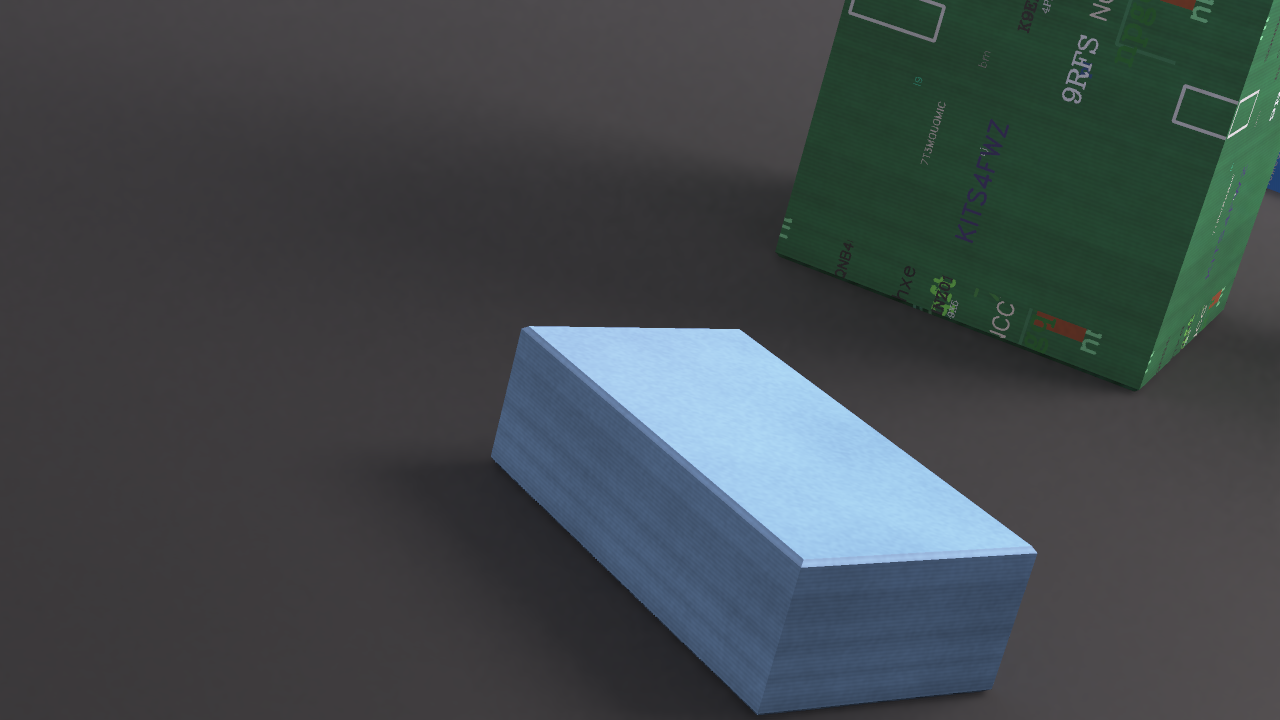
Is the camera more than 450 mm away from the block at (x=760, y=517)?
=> No.
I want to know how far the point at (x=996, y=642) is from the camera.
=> 256 mm.
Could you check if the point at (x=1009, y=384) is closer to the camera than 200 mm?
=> No.
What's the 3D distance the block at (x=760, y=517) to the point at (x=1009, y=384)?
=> 132 mm.
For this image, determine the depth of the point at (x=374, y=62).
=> 456 mm.
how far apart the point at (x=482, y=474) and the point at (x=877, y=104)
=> 132 mm.
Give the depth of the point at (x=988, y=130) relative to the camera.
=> 377 mm.
